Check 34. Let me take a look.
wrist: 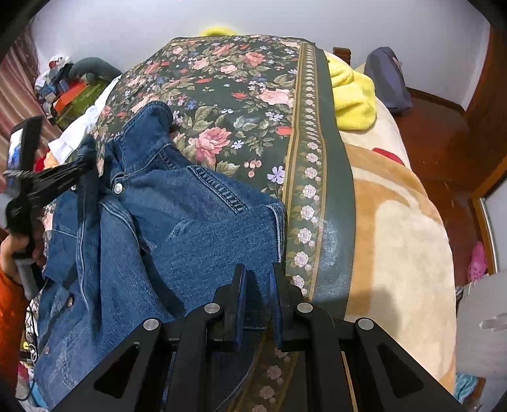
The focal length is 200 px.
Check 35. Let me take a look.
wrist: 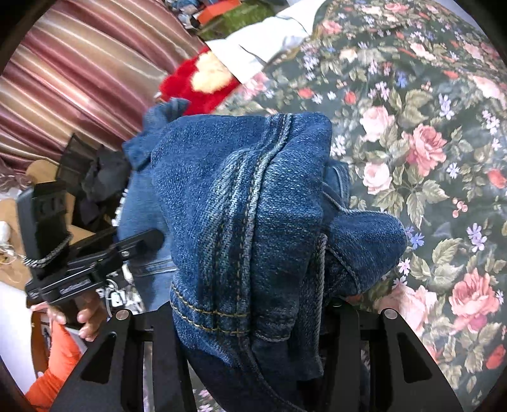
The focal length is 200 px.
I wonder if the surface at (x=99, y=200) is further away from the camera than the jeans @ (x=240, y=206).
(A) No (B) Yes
B

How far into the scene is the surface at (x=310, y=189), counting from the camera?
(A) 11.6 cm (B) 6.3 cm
B

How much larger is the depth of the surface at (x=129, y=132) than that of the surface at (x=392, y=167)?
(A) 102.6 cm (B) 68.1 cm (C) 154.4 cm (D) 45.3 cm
A

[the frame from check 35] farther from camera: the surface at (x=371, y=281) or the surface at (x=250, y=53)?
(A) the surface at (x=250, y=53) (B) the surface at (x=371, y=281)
A

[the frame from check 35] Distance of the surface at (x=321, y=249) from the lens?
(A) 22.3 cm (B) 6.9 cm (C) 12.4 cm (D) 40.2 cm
B

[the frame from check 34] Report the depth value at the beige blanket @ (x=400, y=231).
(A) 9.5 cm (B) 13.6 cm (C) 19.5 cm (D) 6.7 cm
B

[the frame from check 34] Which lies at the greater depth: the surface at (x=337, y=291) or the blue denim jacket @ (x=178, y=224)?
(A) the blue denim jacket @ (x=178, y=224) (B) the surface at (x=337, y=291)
A

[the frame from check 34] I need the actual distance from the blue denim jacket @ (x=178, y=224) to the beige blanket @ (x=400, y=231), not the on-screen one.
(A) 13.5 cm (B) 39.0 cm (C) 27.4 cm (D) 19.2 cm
D

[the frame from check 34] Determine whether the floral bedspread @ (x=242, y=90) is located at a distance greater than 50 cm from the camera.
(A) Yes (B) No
B

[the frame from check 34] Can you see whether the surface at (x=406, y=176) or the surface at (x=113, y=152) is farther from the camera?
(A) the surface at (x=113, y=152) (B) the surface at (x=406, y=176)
A

